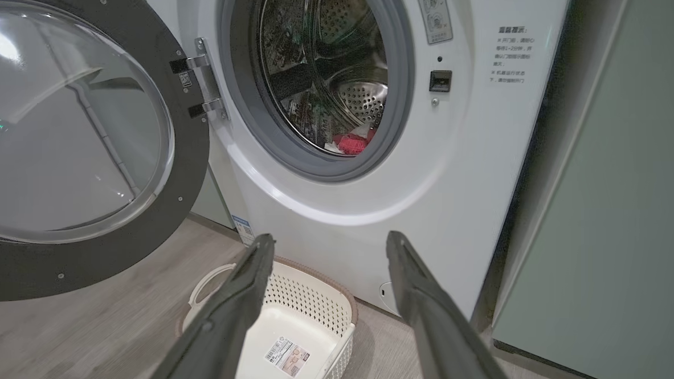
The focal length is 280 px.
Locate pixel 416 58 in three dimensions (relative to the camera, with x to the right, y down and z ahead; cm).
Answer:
(8.6, -14.3, 30.8)

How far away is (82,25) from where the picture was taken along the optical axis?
33.0 centimetres

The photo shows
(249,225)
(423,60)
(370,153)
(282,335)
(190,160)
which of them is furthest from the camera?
(249,225)

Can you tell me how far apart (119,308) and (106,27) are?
0.680 metres

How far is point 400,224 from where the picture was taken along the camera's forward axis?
1.392 feet

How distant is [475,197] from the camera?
0.339 m

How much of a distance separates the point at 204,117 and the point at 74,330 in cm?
65.8

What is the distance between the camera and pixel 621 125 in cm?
24.0

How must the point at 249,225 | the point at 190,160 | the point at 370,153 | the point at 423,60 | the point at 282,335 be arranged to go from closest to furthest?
the point at 423,60 < the point at 370,153 < the point at 190,160 < the point at 282,335 < the point at 249,225

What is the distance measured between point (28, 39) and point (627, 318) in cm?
80.2

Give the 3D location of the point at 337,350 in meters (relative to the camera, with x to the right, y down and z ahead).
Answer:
(0.000, 0.228, 0.385)

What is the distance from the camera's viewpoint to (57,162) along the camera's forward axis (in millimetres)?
371

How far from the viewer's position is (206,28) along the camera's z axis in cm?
43.5

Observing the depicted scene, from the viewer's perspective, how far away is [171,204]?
0.494 meters

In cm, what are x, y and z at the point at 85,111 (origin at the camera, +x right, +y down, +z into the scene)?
(-37.4, -11.7, 38.7)

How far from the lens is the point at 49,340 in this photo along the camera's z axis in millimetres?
619

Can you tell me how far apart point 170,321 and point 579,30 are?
87.0 centimetres

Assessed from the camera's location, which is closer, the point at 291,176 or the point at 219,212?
the point at 291,176

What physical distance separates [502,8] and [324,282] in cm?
46.5

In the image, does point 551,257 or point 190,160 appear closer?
point 551,257

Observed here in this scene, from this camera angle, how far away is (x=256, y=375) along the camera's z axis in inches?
19.75

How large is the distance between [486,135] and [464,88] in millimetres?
55
